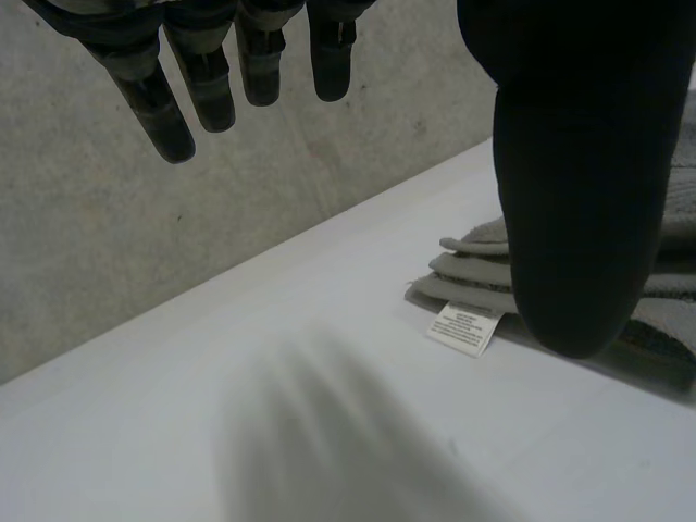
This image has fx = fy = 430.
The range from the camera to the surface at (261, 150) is 63.7 centimeters.
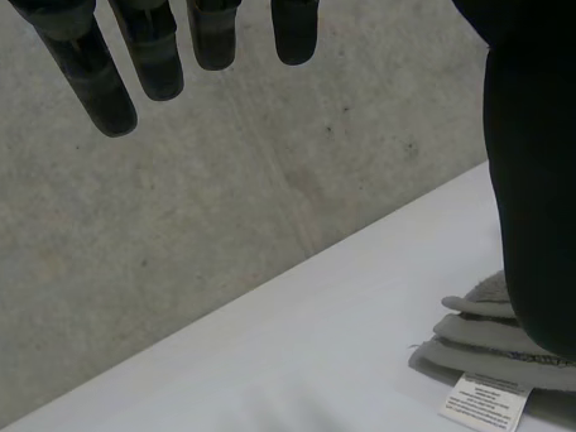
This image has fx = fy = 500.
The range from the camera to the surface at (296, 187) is 70.1 centimeters.
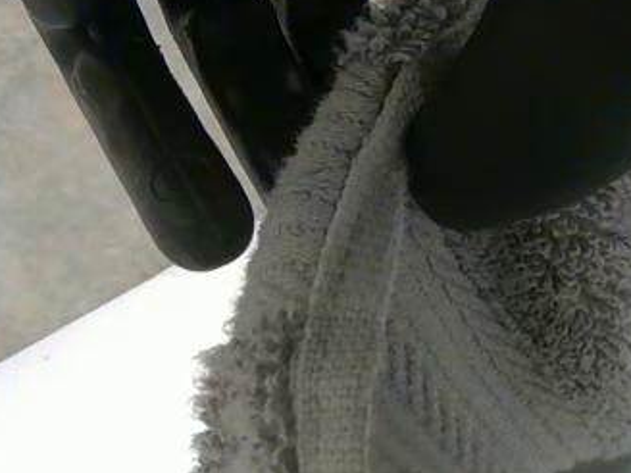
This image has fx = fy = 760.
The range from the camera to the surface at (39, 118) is 62.3 centimeters.
